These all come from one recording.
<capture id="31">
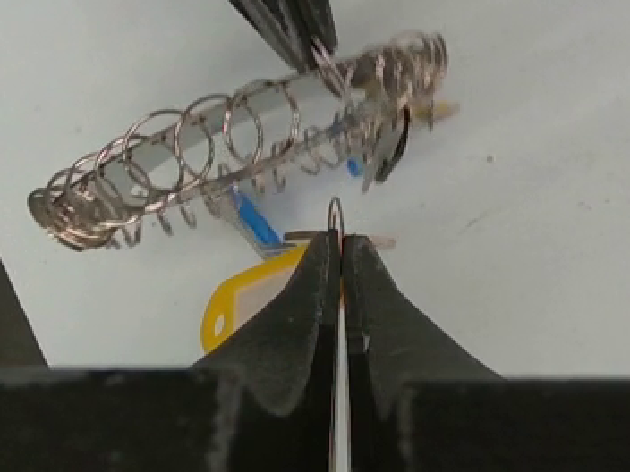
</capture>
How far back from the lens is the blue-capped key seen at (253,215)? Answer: 14.0 inches.
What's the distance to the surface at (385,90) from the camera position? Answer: 7.7 inches.
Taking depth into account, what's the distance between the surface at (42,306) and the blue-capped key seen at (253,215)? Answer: 4.3 inches.
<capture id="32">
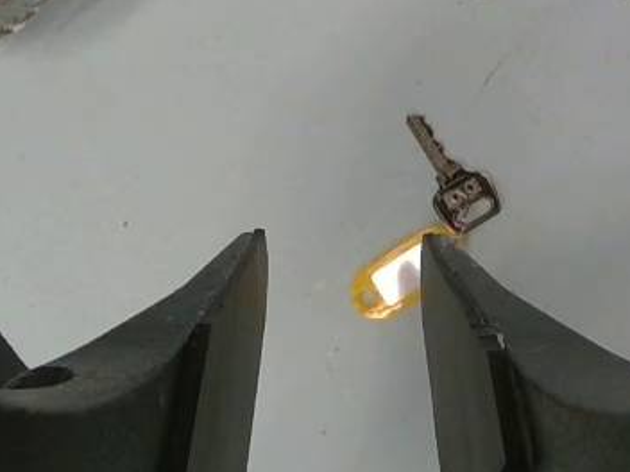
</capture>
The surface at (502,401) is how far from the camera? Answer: 2.9 inches.
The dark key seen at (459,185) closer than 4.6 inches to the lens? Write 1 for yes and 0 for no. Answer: 0
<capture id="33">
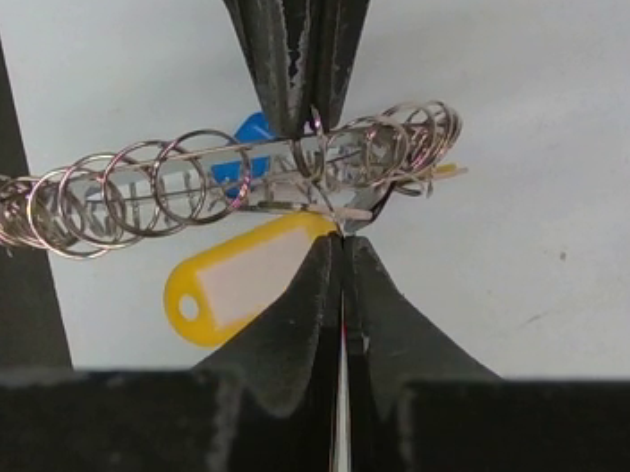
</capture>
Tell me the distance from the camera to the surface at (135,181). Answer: 6.6 inches.
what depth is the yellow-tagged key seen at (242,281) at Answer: 6.5 inches.
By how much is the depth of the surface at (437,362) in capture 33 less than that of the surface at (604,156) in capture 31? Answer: 11.9 inches.
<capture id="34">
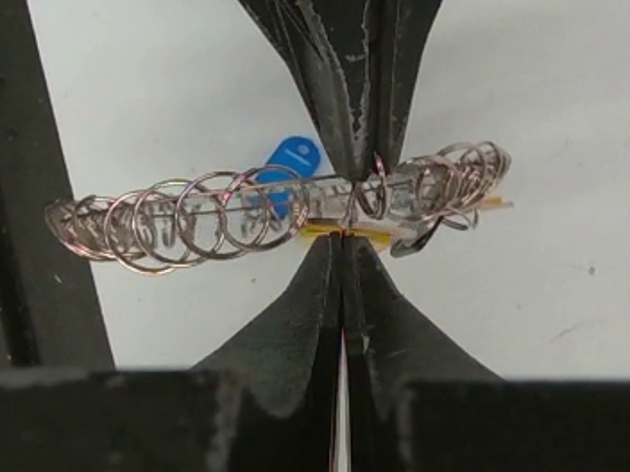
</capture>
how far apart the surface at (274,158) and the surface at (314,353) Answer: 10.3 inches.
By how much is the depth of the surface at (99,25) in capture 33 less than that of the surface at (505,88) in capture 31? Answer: 2.1 inches.
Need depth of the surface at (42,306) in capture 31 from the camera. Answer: 13.6 inches.
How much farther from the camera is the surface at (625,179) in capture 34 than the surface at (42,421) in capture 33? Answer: 13.5 inches.
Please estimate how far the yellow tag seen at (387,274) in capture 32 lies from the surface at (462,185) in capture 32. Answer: 1.8 inches.
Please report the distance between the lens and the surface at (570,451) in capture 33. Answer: 1.3 inches.
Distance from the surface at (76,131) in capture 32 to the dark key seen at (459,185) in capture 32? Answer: 6.8 inches.
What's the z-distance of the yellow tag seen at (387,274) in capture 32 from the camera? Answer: 10.9 inches.
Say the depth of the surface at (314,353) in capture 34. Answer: 3.4 inches.
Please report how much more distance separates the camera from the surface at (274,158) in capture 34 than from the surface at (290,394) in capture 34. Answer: 10.7 inches.
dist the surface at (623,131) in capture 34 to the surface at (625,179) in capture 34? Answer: 1.1 inches.
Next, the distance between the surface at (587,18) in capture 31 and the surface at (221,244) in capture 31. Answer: 9.7 inches.
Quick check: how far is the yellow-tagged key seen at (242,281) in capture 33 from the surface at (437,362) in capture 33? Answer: 3.5 inches.
